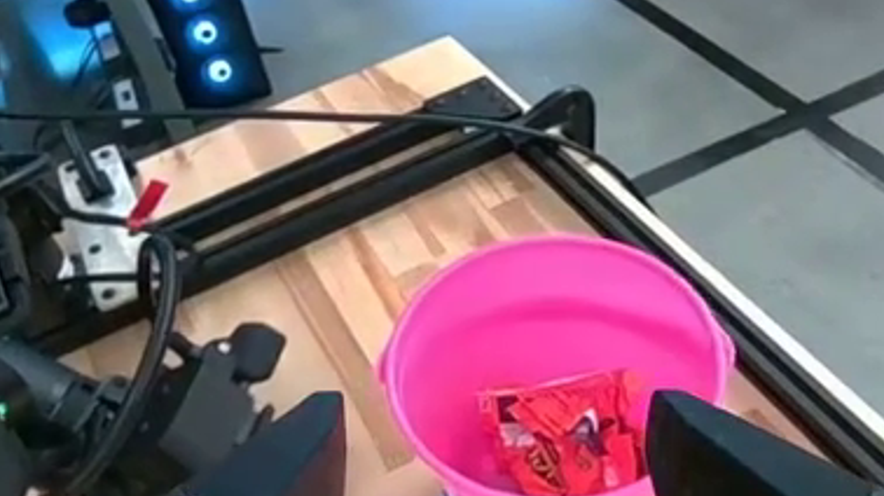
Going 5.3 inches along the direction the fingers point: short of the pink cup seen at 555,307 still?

Yes.

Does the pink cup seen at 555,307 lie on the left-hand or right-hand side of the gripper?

Right.

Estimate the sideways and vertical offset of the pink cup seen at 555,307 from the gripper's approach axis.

1.8 inches to the right, 3.5 inches down.

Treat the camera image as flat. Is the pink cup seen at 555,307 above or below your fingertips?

Above.

